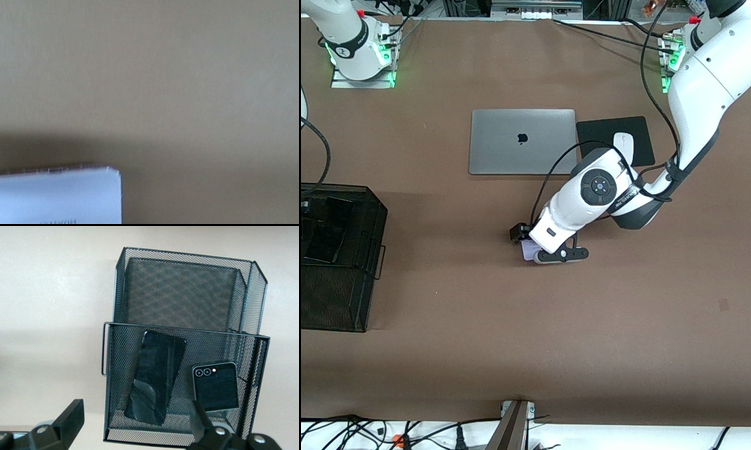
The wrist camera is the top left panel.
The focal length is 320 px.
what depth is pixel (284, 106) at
Approximately 25.2 cm.
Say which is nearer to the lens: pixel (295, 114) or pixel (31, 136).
Pixel (31, 136).
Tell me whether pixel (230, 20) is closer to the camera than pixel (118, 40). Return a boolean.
False
